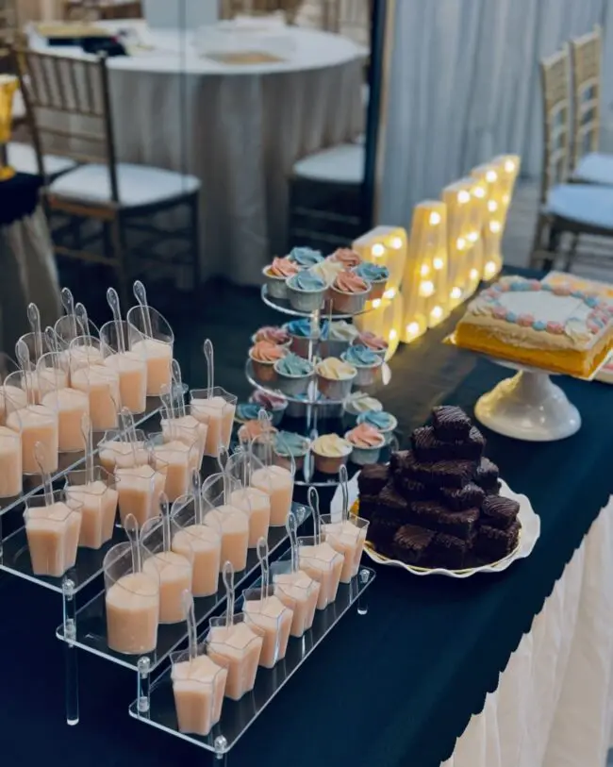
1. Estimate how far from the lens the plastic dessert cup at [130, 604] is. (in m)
1.53 m
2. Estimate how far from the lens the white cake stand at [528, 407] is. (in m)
2.22 m
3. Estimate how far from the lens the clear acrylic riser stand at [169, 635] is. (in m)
1.57 m
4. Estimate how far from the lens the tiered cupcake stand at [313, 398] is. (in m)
2.01 m
